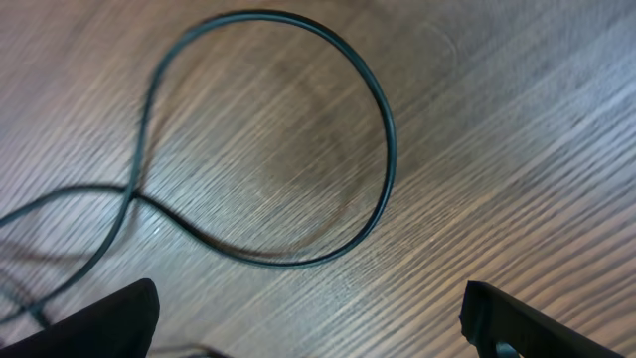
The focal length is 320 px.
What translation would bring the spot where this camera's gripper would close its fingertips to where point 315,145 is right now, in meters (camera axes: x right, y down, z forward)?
(0.000, -0.049, 0.048)

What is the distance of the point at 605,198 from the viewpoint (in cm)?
14.6

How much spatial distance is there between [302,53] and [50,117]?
0.382ft

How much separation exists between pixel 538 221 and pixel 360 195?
3.33 inches

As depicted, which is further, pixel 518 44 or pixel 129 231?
pixel 129 231

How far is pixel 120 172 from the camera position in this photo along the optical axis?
0.149 metres

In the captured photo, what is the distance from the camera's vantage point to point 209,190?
0.150 m

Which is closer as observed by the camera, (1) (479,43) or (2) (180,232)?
(1) (479,43)

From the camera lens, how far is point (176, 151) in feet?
0.477

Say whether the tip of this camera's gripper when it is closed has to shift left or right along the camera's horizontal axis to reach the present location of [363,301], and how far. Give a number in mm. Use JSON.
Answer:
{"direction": "right", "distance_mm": 25}

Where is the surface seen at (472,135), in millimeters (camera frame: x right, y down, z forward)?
(68, -18, 139)

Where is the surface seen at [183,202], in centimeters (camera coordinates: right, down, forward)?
(-6.2, 1.2, 15.2)

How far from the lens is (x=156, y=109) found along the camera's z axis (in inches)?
5.52

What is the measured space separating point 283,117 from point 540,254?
0.138 meters

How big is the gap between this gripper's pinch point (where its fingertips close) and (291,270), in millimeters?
68

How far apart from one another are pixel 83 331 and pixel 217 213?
0.294ft

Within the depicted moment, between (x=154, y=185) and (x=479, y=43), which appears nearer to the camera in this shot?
(x=479, y=43)

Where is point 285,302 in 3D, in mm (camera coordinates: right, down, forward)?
(-15, 65, 166)

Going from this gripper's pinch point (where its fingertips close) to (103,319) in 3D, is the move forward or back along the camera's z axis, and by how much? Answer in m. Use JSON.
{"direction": "back", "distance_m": 0.024}

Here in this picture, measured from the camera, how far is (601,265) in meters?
0.155

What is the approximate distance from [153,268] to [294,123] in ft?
0.339

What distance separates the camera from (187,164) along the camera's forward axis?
14.7 centimetres

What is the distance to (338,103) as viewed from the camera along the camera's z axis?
0.137 meters

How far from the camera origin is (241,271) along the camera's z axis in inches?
6.38

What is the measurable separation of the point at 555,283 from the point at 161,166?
199mm
